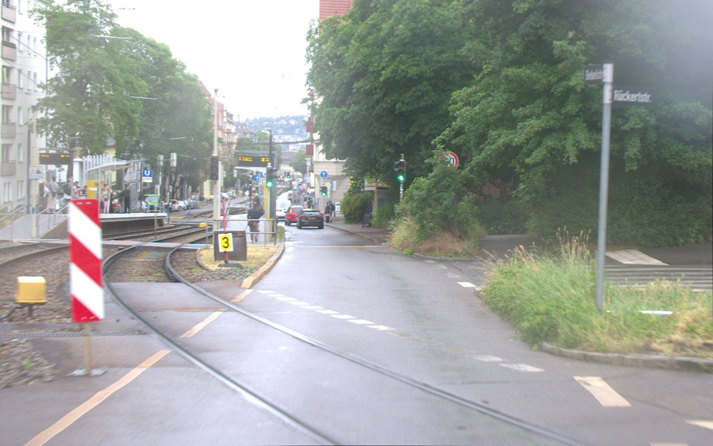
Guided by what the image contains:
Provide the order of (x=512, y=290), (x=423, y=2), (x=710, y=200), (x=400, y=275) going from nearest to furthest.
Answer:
(x=512, y=290), (x=400, y=275), (x=710, y=200), (x=423, y=2)

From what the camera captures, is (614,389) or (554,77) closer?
(614,389)

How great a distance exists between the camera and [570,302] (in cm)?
1333

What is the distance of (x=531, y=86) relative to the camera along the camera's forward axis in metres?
31.2

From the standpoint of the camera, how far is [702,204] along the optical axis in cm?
3225

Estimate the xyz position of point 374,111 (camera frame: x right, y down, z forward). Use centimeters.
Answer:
(86, -444, 5338)

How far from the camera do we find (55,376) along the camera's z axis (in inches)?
403

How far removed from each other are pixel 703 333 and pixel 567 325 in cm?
135

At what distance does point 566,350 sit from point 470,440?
468 cm

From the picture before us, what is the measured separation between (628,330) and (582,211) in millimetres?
18834

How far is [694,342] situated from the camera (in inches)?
469

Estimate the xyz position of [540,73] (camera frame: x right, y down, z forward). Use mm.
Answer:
(4404, -3417, 30150)

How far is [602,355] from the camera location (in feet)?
39.2

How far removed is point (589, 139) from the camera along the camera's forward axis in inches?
1140

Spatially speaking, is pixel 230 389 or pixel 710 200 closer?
pixel 230 389

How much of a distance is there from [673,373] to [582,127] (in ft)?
62.6

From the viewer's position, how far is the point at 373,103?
177 ft

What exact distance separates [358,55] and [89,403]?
4589cm

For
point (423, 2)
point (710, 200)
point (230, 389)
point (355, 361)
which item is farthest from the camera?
point (423, 2)

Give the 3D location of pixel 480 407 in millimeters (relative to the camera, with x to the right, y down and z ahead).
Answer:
(896, 1326, 9004)

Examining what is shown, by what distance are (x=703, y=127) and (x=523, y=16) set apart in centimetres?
609

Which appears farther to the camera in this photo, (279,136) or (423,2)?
(279,136)

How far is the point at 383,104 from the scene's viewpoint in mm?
53743
